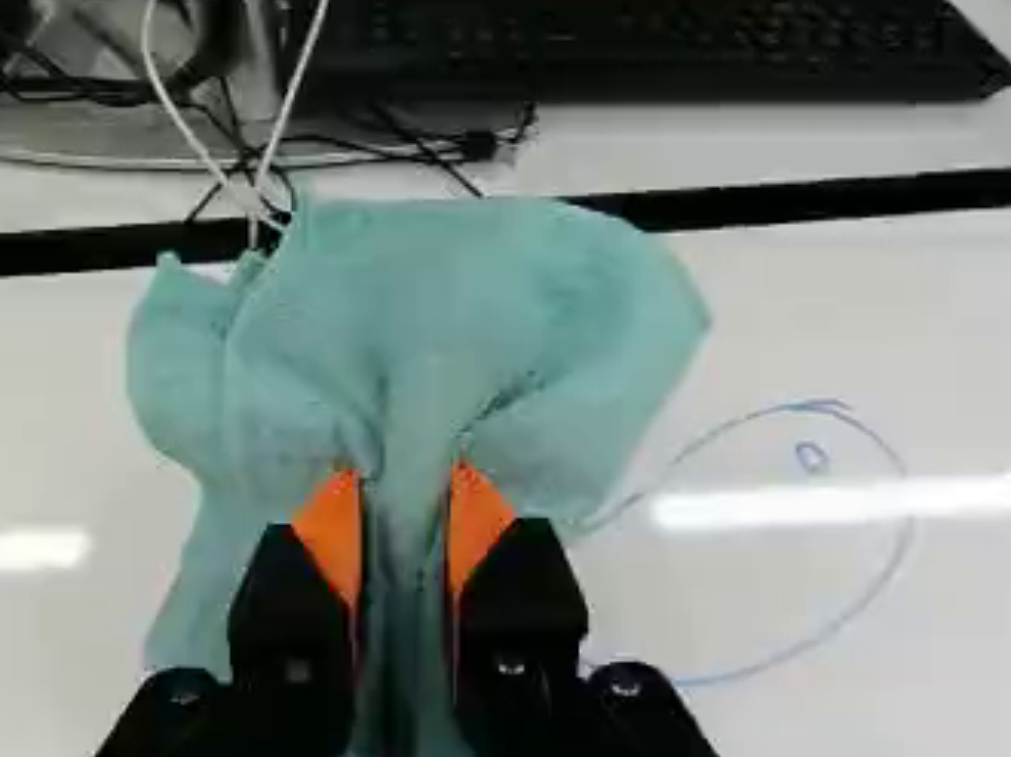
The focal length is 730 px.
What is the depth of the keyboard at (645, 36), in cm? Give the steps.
Physical size ~ 41.1 cm
Edges: (323, 36), (978, 36)
Apparent size = 978 - 323 = 655 px
Distance = focal length * physical size / apparent size = 730 * 41.1 / 655 = 45.8 cm
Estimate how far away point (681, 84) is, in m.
0.43
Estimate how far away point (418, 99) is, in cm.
43.0
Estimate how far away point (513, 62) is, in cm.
42.5
